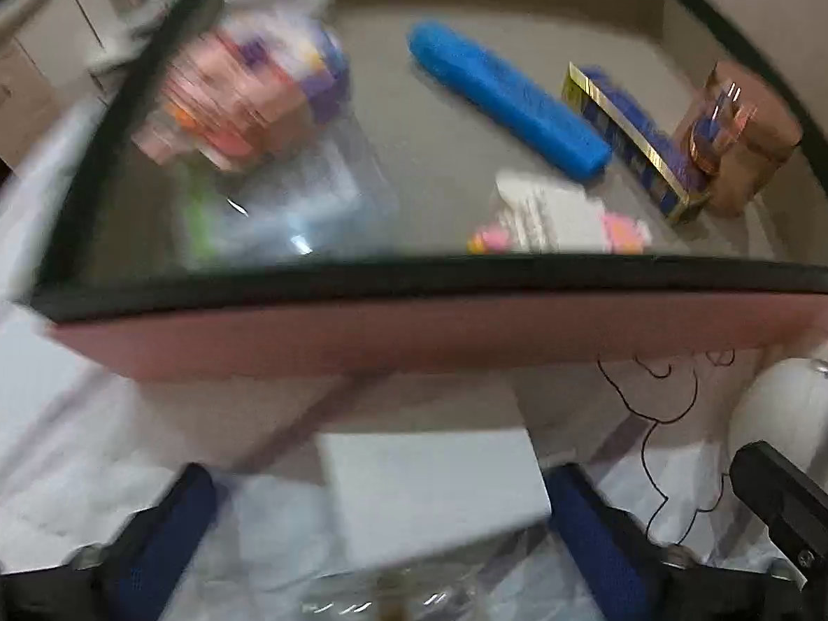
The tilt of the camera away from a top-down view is 24°.
